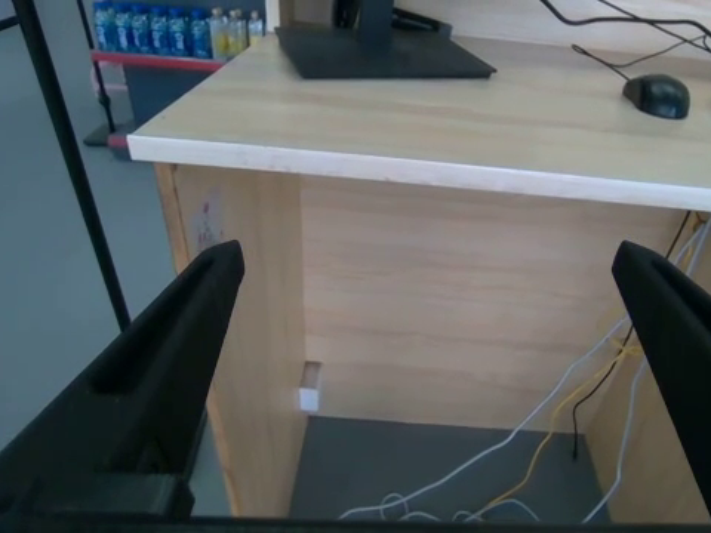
The spot at pixel (402, 477) — depth? Measure in millimeters. Number only.
1191
Which object has the greater depth, the spot at pixel (304, 200) or the spot at pixel (659, 199)?
spot at pixel (304, 200)
How far off is the spot at pixel (439, 360) from whoever took this picture? Measure in millimeters. Number only.
1160
Please compute the straight-line distance between the spot at pixel (148, 221) and the spot at pixel (659, 199). Measure in millimeters. Number only.
2074
